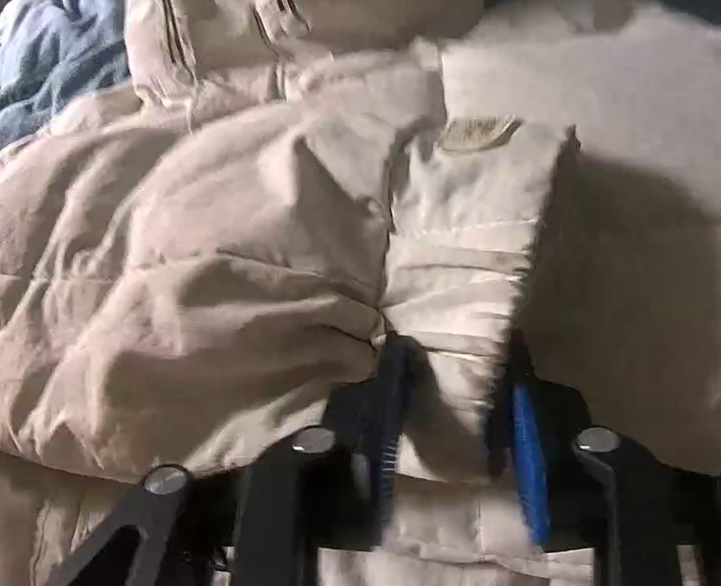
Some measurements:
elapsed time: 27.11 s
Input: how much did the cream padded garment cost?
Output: Can't tell its price from the photo.
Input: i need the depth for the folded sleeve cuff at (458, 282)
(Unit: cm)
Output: Its depth is about 12cm.
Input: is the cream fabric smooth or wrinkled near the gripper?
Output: wrinkled
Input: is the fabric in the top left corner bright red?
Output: No, the fabric in the top left corner is blue.
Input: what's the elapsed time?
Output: 27.11 s
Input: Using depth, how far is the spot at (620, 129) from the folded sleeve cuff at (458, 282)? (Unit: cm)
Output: Roughly 8cm.
